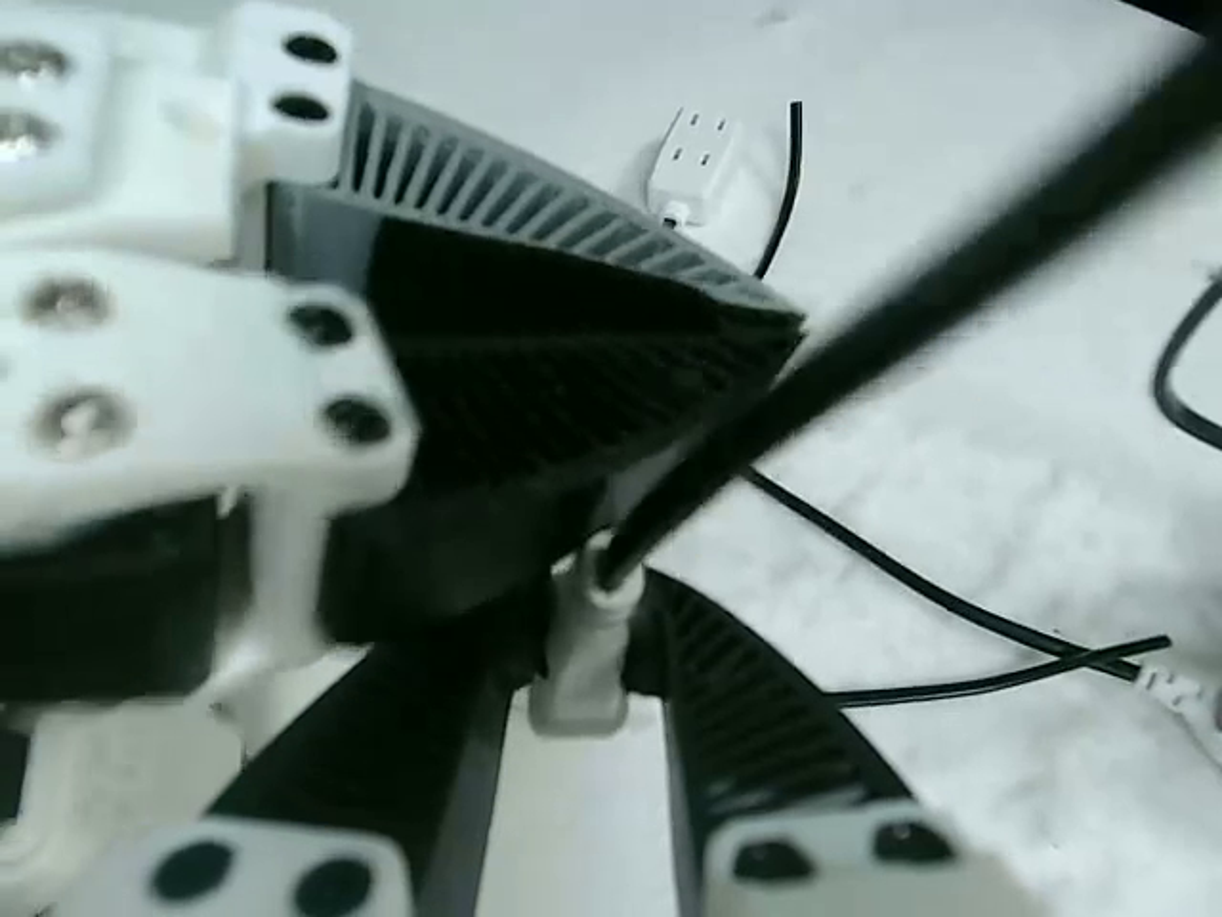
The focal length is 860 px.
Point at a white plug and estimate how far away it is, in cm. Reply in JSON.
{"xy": [694, 170], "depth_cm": 35.2}
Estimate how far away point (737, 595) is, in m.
0.270
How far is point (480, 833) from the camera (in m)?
0.100
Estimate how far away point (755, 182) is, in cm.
36.6
